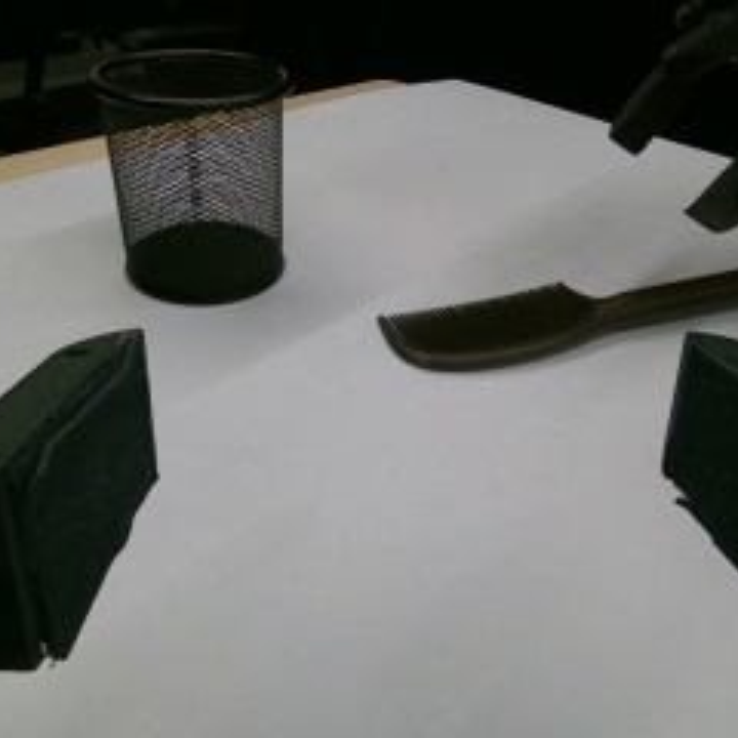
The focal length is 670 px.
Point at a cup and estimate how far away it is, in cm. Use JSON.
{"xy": [192, 170], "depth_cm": 29.0}
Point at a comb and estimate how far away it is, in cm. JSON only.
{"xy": [518, 321], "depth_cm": 32.8}
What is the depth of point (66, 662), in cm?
18.4
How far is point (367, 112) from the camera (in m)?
0.604
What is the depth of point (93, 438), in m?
0.085
